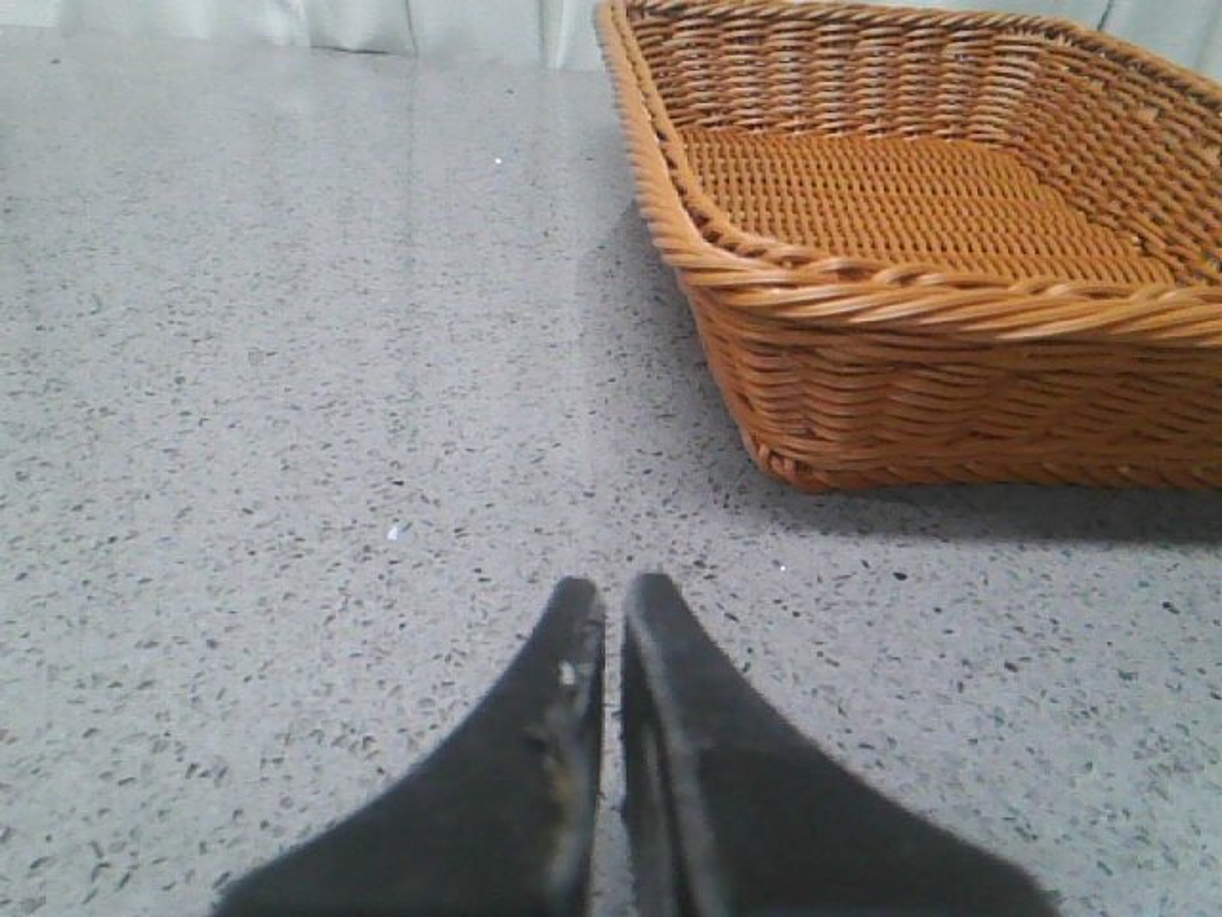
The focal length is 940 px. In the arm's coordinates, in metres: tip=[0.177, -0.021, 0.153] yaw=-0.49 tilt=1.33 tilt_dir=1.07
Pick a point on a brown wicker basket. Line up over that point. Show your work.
Brown wicker basket: pixel (936, 228)
Where the gripper would land: (572, 898)
Offset right in the image ≈ 0.132 m
Offset up in the image ≈ 0.270 m
Image right, in the arm's axes = (cos(yaw), sin(yaw)) = (cos(-0.49), sin(-0.49)) = (0.882, -0.471)
Image up, in the arm's axes = (-sin(yaw), cos(yaw)) = (0.471, 0.882)
Move = offset right × image right + offset up × image up = 0.132 × (0.882, -0.471) + 0.270 × (0.471, 0.882) = (0.244, 0.176) m
Goal = tip + move = (0.177, -0.021) + (0.244, 0.176) = (0.421, 0.155) m
Length of the move = √(0.244² + 0.176²) = 0.301 m
Lined up already (within 0.02 m)? 0.301 ≥ 0.02, so no
